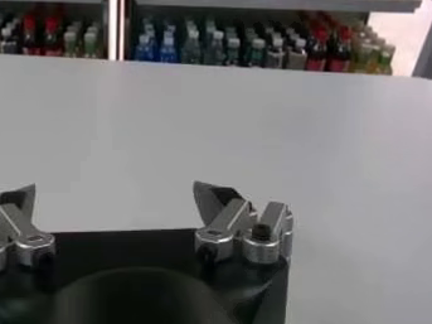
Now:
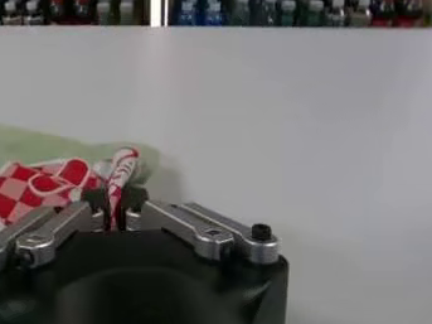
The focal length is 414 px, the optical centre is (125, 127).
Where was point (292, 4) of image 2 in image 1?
[237, 41]
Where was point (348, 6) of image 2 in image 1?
[287, 46]
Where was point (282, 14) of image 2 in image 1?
[228, 50]
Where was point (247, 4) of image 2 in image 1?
[197, 39]
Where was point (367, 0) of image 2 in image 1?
[303, 41]
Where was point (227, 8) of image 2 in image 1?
[179, 42]
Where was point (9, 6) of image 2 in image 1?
out of view
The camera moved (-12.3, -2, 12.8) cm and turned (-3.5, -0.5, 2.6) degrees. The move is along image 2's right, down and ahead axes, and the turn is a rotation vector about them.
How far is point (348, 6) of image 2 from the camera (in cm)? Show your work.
In image 1: (287, 46)
Lens distortion: small
With the camera's turn undone = (287, 46) rotated by (3.5, 0.5, -2.6) degrees = (289, 12)
Disparity in x = 289 − 348 = -59 px
Pixels from centre = 289 − 125 = 164 px
Depth = (focal length × move right − pixels from centre × move ahead) ÷ disparity = (414 × (-12.3) − 164 × 12.8) ÷ (-59) = (-5092.2 − 2099.2) ÷ (-59) = -7191.4 ÷ (-59) = 121.9 cm
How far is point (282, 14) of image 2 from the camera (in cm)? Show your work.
In image 1: (228, 50)
Lens distortion: small
With the camera's turn undone = (228, 50) rotated by (3.5, 0.5, -2.6) degrees = (229, 19)
Disparity in x = 229 − 282 = -53 px
Pixels from centre = 229 − 125 = 104 px
Depth = (focal length × move right − pixels from centre × move ahead) ÷ disparity = (414 × (-12.3) − 104 × 12.8) ÷ (-53) = (-5092.2 − 1331.2) ÷ (-53) = -6423.4 ÷ (-53) = 121.2 cm
